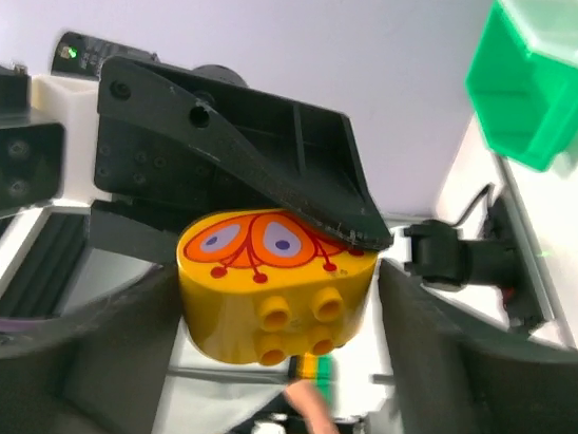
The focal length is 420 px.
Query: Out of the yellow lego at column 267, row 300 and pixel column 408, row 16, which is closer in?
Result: Going with the yellow lego at column 267, row 300.
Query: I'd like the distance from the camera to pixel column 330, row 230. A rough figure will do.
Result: The depth is 13 cm.
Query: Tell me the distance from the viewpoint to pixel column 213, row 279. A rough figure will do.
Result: Close to 11 cm.
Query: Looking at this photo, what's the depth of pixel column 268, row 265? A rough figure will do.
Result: 12 cm from the camera.
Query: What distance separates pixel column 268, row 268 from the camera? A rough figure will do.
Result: Close to 12 cm.
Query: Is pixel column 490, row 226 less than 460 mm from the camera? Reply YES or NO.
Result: NO.
